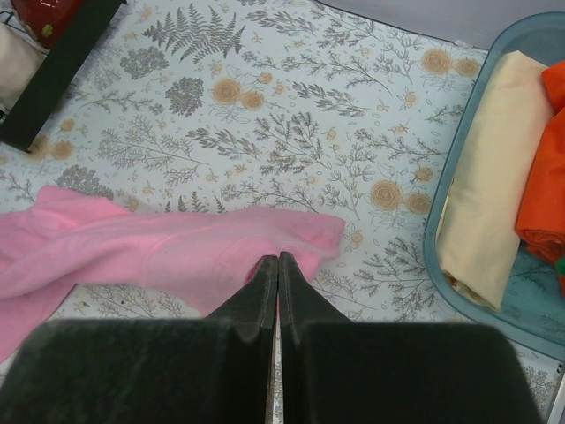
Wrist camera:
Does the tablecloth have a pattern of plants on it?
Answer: Yes, leaves and flowers.
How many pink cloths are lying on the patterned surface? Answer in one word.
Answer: One
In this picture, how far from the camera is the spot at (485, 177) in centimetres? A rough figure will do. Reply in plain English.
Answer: Its depth is about 37 cm.
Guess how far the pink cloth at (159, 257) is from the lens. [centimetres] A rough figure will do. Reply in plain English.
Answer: Its depth is about 35 cm.
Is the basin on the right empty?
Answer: No, there are folded cloths in it.
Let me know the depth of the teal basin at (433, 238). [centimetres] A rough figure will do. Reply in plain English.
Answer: It's 35 cm away.
